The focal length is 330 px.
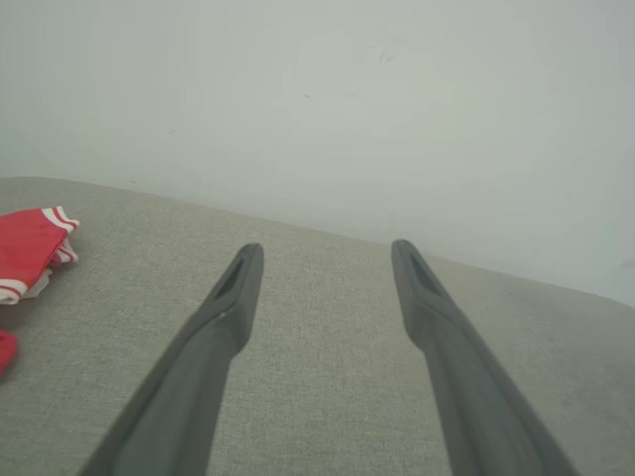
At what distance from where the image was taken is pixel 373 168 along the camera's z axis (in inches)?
23.41

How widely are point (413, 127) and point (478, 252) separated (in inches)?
12.77

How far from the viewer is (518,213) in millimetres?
646

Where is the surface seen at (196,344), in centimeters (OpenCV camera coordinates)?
(-2.6, 2.3, 7.3)

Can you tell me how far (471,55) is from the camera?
0.505 meters

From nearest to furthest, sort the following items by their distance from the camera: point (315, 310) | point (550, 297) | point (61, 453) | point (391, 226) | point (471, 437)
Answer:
point (471, 437) < point (61, 453) < point (315, 310) < point (550, 297) < point (391, 226)

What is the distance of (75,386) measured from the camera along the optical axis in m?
0.211

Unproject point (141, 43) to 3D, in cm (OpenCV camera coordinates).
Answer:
(-27.1, -30.0, 50.0)

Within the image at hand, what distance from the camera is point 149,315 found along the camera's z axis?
26.9 cm

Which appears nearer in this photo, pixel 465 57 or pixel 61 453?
pixel 61 453

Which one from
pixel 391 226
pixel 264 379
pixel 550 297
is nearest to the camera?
pixel 264 379

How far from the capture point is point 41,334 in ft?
0.771

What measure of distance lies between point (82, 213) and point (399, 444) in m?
0.392

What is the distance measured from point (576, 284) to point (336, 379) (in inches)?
31.04

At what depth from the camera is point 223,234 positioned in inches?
15.90

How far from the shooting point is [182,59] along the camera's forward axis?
51.2cm

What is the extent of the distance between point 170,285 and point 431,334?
279mm

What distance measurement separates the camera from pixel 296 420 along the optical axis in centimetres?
22.3

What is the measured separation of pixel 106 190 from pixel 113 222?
10.8cm

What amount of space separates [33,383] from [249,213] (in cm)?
45.5

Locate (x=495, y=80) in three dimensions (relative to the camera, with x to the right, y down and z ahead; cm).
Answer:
(30.5, -27.2, 52.3)

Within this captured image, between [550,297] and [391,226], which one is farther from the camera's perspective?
[391,226]
